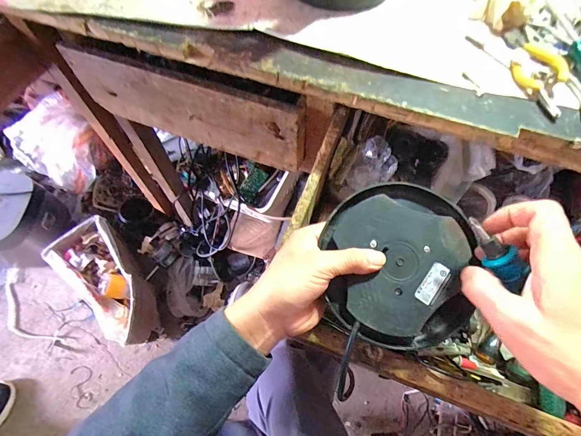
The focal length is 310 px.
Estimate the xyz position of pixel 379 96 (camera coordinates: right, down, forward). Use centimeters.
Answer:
(9.0, -12.4, 32.1)

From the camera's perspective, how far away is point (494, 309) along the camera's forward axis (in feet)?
0.703

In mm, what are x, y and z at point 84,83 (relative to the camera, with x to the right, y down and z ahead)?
(-360, -235, 551)

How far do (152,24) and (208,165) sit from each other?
545mm

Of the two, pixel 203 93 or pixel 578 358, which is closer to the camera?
pixel 578 358

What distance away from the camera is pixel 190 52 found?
14.49 inches

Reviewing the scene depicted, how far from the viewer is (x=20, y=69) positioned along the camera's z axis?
559 mm

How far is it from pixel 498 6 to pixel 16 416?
1.351m

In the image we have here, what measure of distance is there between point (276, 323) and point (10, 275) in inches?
47.02

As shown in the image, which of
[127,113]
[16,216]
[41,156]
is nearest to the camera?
[127,113]

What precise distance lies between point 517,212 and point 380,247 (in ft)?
0.366

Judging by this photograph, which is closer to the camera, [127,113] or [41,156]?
[127,113]

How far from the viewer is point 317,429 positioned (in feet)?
1.264

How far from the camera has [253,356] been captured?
27.9 cm

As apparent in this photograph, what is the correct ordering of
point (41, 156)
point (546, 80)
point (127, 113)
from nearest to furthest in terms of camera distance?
point (546, 80) < point (127, 113) < point (41, 156)

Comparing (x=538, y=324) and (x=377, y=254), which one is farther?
(x=377, y=254)

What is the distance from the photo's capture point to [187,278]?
101.0cm

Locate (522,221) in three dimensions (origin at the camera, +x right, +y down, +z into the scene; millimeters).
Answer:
(178, 2, 242)

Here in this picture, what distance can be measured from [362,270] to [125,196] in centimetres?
107.2

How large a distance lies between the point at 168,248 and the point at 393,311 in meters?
0.883

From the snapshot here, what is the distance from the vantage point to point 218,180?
0.889 m

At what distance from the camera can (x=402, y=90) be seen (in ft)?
1.073

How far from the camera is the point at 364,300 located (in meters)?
0.290
